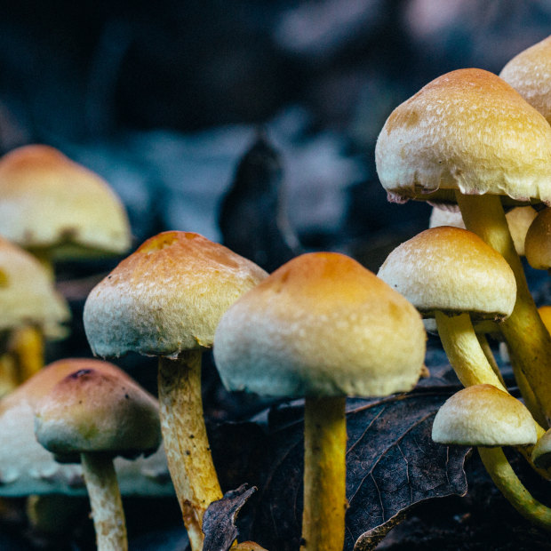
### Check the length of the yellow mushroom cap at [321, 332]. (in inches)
1.3 inches

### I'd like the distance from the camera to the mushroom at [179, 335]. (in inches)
6.7 inches

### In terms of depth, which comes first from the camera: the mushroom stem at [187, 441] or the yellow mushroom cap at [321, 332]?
the yellow mushroom cap

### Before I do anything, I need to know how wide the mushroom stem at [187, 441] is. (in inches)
0.3 inches

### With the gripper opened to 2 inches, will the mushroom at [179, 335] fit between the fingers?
yes

